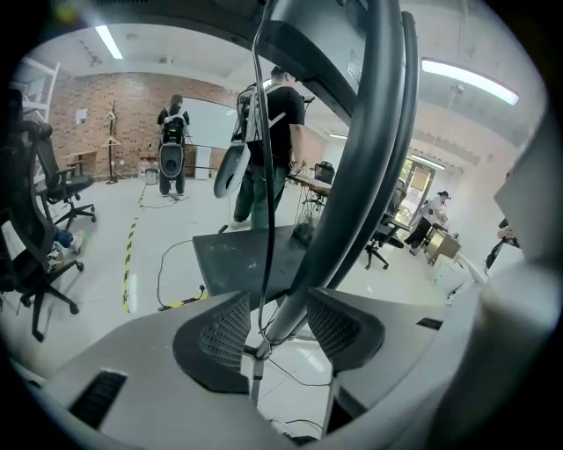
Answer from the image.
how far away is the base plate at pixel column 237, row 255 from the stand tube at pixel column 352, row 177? Just about 0.28 m.
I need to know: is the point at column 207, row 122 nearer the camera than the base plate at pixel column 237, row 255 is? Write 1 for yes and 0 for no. 0
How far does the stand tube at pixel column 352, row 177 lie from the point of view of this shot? Roughly 0.12 m.
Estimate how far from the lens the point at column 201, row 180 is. The camera is 2.90 m from the point at column 201, row 180.
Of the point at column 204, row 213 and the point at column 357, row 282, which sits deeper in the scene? Looks like the point at column 204, row 213.
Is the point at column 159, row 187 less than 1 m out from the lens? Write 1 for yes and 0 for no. 0
